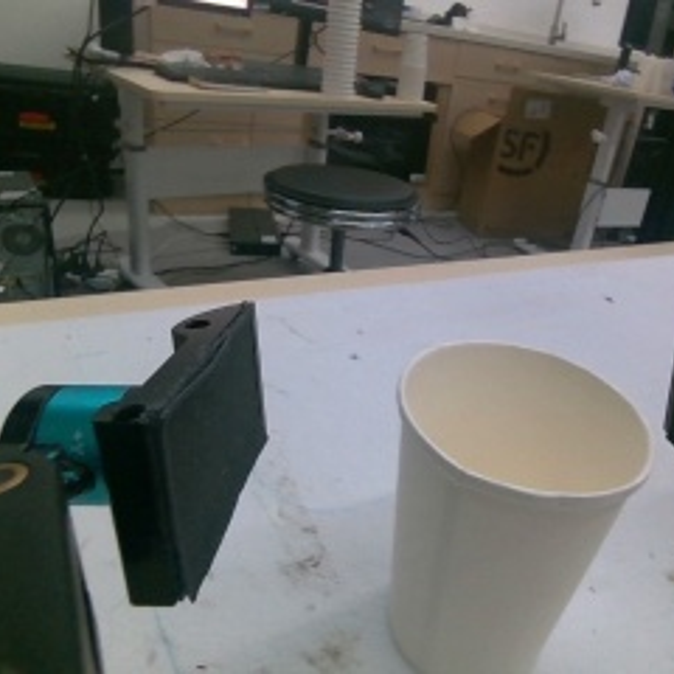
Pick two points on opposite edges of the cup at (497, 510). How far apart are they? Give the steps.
Physical size ≈ 6.0 cm
Endpoints: (397, 505), (615, 516)
Apparent size = √((615 - 397)² + (516 - 505)²) = 218 px
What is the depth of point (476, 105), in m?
2.894
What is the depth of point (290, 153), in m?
1.912
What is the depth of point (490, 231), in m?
2.804
